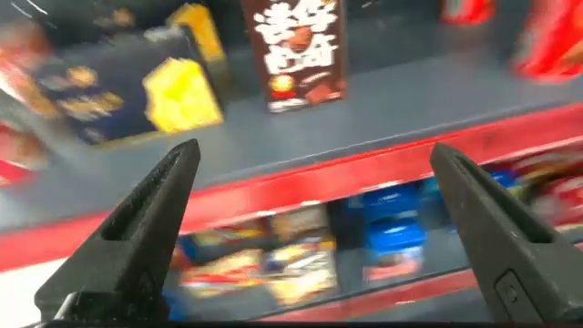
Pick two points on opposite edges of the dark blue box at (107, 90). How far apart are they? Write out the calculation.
True size ≈ 16.0 cm
Opposite edges: (50, 101), (207, 72)
Size in the image = √((207 − 50)² + (101 − 72)²) = 160 px
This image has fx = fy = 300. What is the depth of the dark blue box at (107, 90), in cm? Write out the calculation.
Depth = focal length × true size ÷ size in the image = 300 × 16.0 ÷ 160 = 30.0 cm
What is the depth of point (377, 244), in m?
0.519
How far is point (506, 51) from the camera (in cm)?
35.2
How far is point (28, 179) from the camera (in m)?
0.319
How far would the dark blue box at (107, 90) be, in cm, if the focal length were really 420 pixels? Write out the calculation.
Depth = focal length × true size ÷ size in the image = 420 × 16.0 ÷ 160 = 42.0 cm
